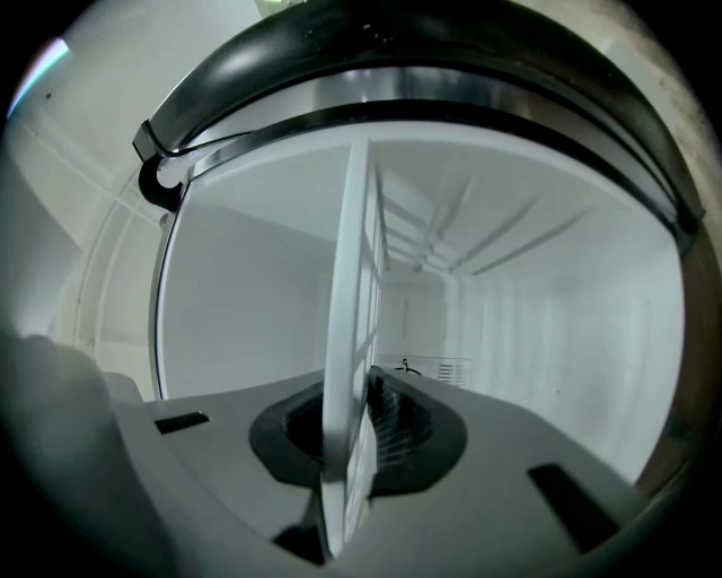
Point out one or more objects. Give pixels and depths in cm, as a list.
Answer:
- shelf [351,339]: 5.7 cm

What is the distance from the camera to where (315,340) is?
233mm

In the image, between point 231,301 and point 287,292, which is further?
point 287,292

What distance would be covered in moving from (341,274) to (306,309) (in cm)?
16.9

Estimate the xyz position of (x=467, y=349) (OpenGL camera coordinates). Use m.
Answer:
(0.156, -0.096, -0.218)

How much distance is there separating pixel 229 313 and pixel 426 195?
0.177m

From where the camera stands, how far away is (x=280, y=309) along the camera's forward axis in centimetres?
16.9

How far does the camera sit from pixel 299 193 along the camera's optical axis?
0.098 metres

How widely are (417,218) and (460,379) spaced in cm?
23.6

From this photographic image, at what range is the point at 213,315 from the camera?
0.372 ft

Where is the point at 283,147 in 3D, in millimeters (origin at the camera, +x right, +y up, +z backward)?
(-41, 72, -70)

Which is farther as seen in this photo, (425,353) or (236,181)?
(425,353)

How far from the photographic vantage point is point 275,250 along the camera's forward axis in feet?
0.491

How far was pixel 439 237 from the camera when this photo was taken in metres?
0.134

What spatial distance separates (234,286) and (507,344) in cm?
35.9

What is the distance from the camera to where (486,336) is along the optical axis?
0.218 m

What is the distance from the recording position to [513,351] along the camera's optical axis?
0.205m

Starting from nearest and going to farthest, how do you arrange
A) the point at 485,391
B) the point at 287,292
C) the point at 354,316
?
the point at 354,316, the point at 287,292, the point at 485,391
